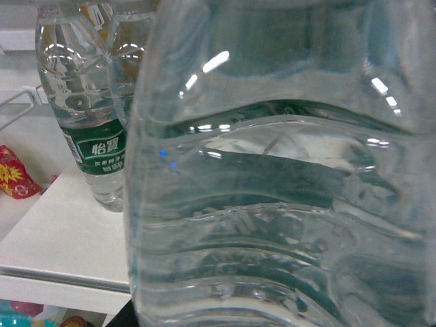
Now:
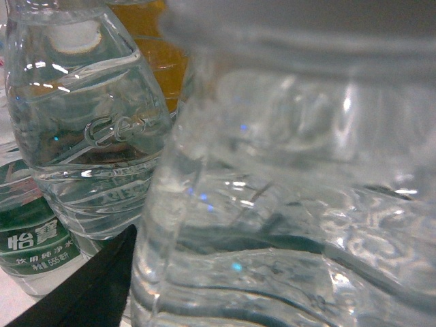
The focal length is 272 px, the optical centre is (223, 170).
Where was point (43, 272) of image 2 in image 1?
[108, 174]
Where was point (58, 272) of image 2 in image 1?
[116, 175]
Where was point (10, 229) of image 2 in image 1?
[95, 139]
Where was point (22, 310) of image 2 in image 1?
[88, 212]
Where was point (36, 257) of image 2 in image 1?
[105, 162]
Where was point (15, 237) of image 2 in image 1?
[96, 145]
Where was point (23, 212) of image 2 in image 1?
[102, 129]
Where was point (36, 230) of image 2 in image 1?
[107, 142]
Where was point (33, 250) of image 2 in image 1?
[104, 156]
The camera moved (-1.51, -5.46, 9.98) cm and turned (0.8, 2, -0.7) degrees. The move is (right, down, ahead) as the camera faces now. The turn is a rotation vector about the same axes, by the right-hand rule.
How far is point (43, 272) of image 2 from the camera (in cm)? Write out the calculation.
Match in image 1: (108, 174)
Lens distortion: small
Corrected for the turn = (108, 174) rotated by (-0.8, -2, 0.7) degrees = (97, 176)
Shift in y = 176 - 272 = -96 px
Pixels from centre = 176 - 170 = 6 px
Depth = (focal length * move down - pixels from centre * move ahead) / shift = (272 * (-5.46) - 6 * 9.98) / (-96) = (-1485.12 - 59.88) / (-96) = -1545 / (-96) = 16.1 cm
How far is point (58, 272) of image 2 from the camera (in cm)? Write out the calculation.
Match in image 1: (116, 175)
Lens distortion: small
Corrected for the turn = (116, 175) rotated by (-0.8, -2, 0.7) degrees = (105, 178)
Shift in y = 178 - 272 = -94 px
Pixels from centre = 178 - 170 = 8 px
Depth = (focal length * move down - pixels from centre * move ahead) / shift = (272 * (-5.46) - 8 * 9.98) / (-94) = (-1485.12 - 79.84) / (-94) = -1564.96 / (-94) = 16.6 cm
